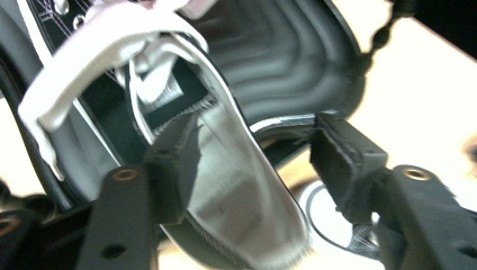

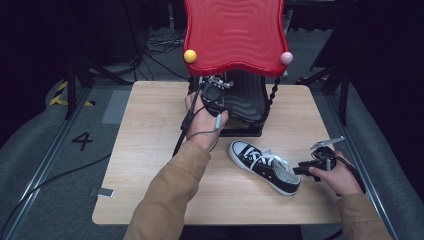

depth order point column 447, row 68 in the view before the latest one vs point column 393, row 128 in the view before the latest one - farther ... point column 447, row 68 in the view before the latest one
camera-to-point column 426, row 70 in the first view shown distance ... 38.2 centimeters
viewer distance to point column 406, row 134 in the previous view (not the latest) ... 32.9 centimeters
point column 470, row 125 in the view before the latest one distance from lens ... 33.9 centimeters
